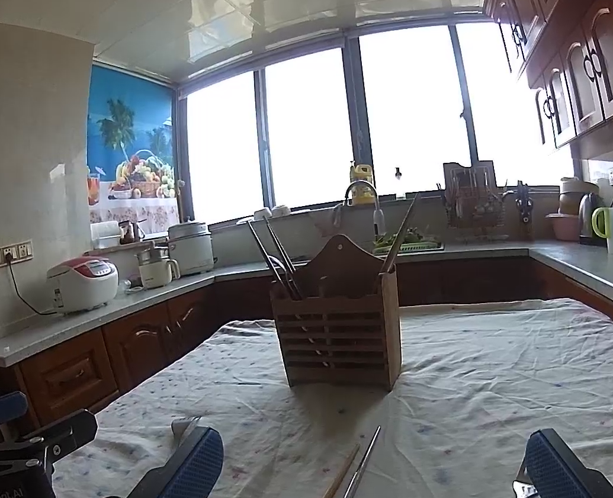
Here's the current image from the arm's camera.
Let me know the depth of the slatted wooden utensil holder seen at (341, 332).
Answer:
41.8 centimeters
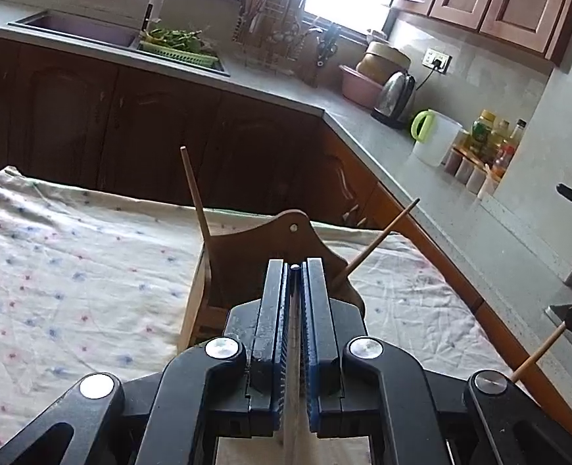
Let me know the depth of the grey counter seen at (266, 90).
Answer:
132.8 centimeters
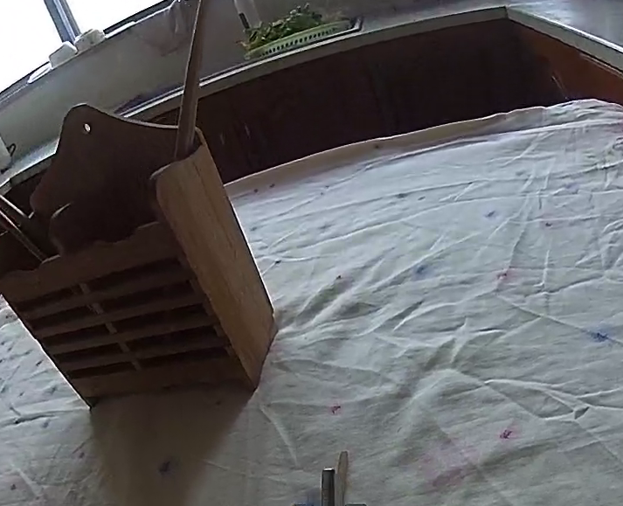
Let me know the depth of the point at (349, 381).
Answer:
29.0 centimeters
